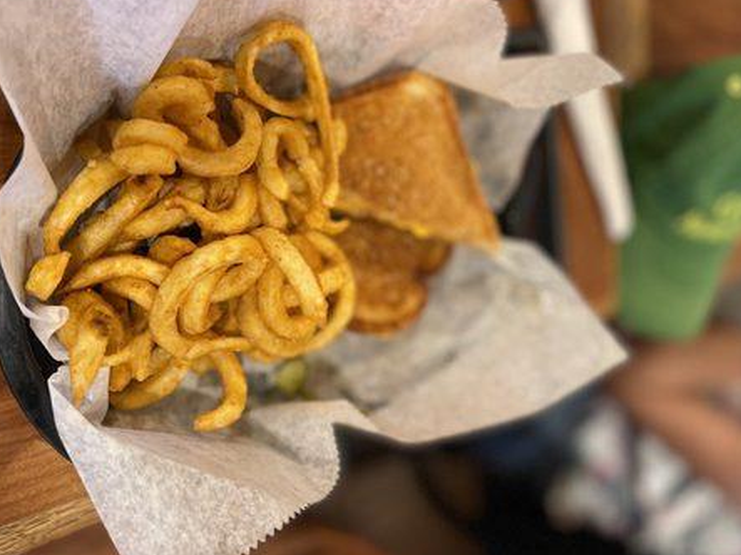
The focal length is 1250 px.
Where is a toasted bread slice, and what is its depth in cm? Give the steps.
Pixel: (412, 162)
Opposite edges: (362, 87), (485, 248)
Span in pixels = sqrt((485 - 362)^2 + (248 - 87)^2) = 203 px
Real span ≈ 11.0 cm
Depth = focal length * real span / span in pixels = 1250 * 11.0 / 203 = 67.7 cm
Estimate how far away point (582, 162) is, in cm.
83.4
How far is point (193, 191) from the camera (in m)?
0.548
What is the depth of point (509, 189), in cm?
74.3
